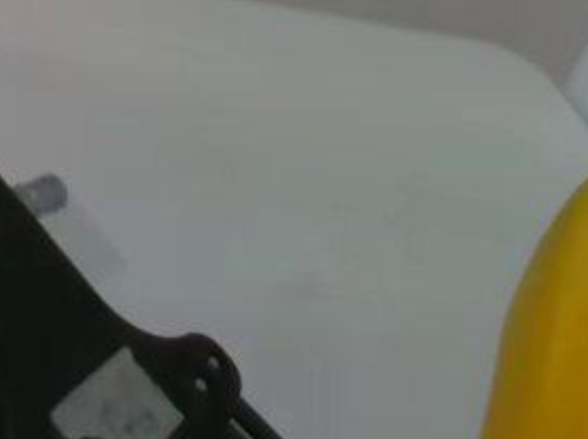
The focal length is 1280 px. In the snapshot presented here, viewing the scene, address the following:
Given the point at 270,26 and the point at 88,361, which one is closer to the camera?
the point at 88,361

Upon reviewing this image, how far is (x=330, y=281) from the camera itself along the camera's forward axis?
0.477 metres

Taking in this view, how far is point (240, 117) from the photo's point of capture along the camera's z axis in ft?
1.807

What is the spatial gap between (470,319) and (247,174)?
0.106 meters

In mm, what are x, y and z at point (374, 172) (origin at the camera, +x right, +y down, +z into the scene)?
(35, -20, 551)

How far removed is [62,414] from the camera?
24.5 centimetres

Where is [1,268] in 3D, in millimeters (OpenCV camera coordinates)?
(-59, 10, 260)

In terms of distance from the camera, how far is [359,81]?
0.617m

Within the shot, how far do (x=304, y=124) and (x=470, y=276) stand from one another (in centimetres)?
10.6

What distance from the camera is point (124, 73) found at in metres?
0.546

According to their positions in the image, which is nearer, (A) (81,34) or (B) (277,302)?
(B) (277,302)

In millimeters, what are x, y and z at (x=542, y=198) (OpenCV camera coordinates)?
(114, -10, 587)

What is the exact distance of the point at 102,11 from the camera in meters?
0.582

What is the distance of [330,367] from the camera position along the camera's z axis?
17.14 inches

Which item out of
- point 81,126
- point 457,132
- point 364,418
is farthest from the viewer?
point 457,132

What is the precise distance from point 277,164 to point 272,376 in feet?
0.430

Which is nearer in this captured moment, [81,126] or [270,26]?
[81,126]

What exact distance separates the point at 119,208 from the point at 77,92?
75 millimetres

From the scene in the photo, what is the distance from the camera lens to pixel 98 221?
0.456 m

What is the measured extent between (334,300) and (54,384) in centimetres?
22.8

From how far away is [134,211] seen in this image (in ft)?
1.541

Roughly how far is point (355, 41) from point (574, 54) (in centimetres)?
17.7

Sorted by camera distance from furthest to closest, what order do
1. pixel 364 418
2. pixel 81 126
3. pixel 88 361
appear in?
pixel 81 126
pixel 364 418
pixel 88 361
